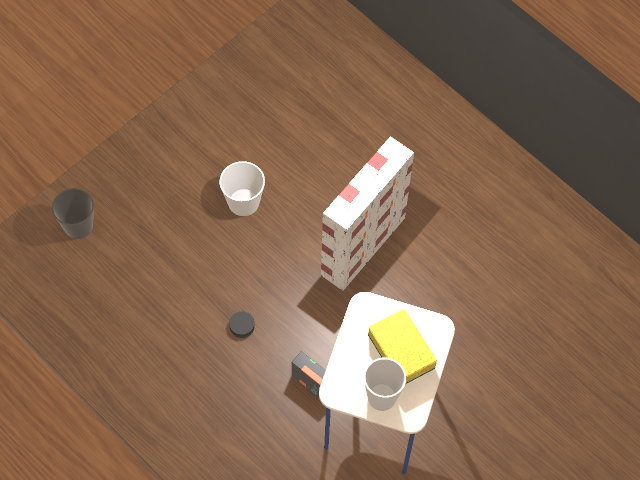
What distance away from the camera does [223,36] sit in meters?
4.22

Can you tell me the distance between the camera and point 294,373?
2738 millimetres

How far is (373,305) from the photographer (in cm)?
251.7

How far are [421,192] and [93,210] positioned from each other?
648mm

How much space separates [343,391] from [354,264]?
0.40 meters

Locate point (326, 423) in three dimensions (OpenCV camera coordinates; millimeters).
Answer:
(11, 320, 2568)

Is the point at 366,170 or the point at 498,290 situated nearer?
the point at 366,170

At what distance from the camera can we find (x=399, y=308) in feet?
8.25

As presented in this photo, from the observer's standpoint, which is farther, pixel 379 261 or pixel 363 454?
pixel 379 261

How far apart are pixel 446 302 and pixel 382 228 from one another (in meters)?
0.19

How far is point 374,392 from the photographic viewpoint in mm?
2444

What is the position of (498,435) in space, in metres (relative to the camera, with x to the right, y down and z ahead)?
(0.329, 0.361, 2.714)

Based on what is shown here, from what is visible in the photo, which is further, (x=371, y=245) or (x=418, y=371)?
(x=371, y=245)

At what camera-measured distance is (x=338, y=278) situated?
9.199 feet

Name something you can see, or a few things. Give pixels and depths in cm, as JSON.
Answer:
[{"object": "box", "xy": [307, 372], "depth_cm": 269.0}, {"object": "cap", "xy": [241, 324], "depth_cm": 278.5}]

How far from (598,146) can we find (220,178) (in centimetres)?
72.2

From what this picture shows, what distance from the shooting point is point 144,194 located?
292.6 centimetres

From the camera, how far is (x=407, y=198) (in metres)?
2.83
